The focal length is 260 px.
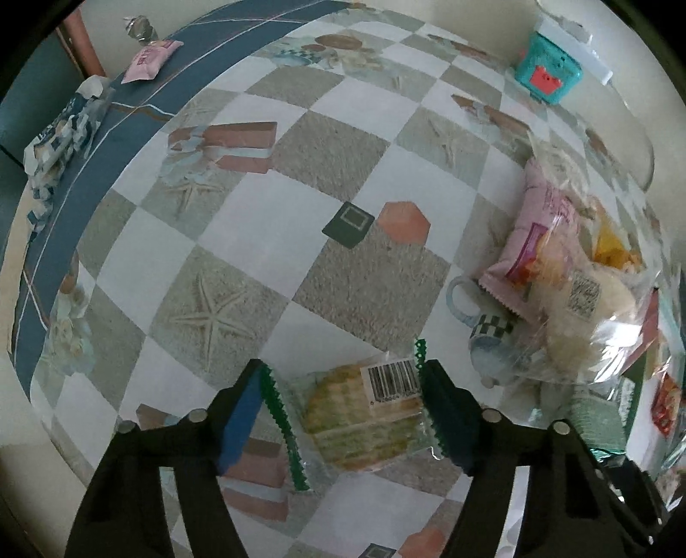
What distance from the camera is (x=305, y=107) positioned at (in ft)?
0.524

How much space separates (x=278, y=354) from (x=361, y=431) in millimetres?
55

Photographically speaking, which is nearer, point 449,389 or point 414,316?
point 449,389

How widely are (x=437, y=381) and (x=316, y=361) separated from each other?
0.060 metres

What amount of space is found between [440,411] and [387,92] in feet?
0.744

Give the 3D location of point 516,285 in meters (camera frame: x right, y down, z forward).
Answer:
(0.095, -0.005, 0.121)

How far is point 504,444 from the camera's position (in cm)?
5.7

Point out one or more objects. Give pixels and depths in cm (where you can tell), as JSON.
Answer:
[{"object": "worktop", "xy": [266, 241], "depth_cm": 13.8}, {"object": "clear-wrapped cake", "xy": [365, 419]}]

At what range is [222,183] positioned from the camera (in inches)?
5.64

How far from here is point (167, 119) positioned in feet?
0.506

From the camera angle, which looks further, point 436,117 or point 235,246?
point 436,117

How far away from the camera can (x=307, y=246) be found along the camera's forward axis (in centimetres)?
13.8

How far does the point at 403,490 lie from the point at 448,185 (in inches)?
7.42

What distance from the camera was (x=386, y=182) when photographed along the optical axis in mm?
149

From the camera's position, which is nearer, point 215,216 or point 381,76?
point 215,216

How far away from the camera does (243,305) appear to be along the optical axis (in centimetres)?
13.0

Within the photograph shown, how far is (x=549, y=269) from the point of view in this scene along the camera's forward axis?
111 millimetres

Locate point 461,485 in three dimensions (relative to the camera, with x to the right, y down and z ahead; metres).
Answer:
(0.073, 0.115, 0.116)
